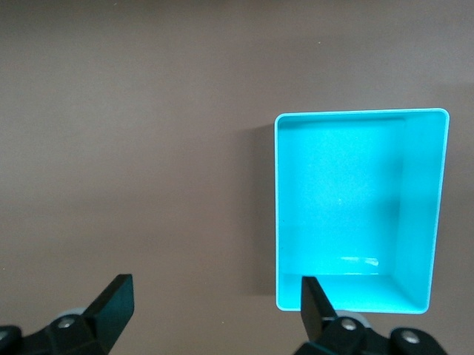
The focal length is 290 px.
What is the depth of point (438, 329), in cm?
55.3
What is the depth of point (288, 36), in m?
0.49
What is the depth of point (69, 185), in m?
0.57
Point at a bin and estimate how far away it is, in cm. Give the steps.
Pixel: (426, 207)
Edges: (275, 211), (439, 211)
Span in the image = 439 - 275 = 164 px
Physical span: about 25.7 cm
Depth = focal length * physical span / span in the image = 290 * 25.7 / 164 = 45.4 cm
